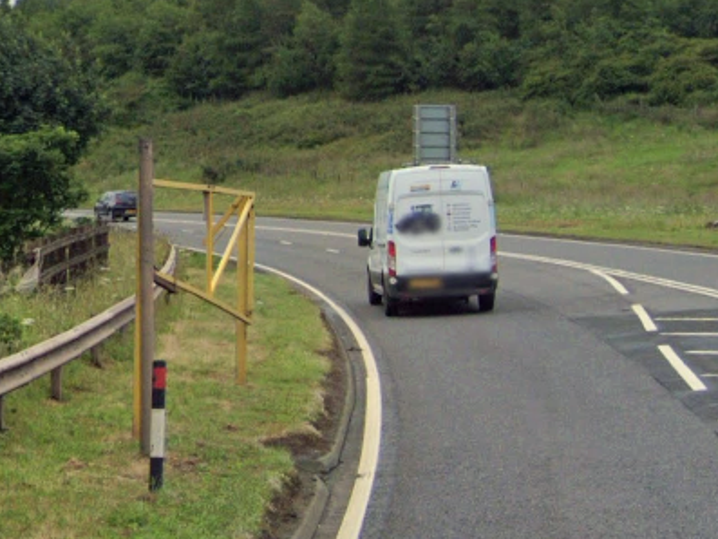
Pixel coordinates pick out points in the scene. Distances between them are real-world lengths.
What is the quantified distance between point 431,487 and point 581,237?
33799mm

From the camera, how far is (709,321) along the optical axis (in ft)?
71.0

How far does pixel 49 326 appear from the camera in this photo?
17.4 m

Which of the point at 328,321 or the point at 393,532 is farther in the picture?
the point at 328,321

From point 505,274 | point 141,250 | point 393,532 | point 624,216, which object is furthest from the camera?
point 624,216

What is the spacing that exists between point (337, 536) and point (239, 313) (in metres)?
5.14

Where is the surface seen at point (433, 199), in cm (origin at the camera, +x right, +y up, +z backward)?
(117, 108, -2499)

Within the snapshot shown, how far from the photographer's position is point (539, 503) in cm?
1033

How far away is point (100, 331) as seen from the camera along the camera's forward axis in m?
15.6

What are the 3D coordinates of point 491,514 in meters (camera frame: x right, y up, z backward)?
(0.84, -1.56, -10.07)

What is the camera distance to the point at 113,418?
13150mm

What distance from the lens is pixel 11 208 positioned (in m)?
31.0

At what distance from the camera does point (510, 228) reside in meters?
48.8

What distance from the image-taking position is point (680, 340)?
64.0 feet

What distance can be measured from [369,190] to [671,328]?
57.5 m

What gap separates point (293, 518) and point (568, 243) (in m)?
32.2

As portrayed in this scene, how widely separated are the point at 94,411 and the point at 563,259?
23337mm

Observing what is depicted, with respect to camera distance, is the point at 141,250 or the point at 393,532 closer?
the point at 393,532

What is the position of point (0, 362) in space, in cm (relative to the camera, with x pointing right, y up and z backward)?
(-259, -68, -1154)

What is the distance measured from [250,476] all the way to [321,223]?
47.9 meters

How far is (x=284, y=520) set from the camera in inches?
406

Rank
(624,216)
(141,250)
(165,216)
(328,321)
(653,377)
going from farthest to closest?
(165,216) > (624,216) > (328,321) > (653,377) > (141,250)

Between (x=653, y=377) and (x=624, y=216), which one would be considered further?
(x=624, y=216)
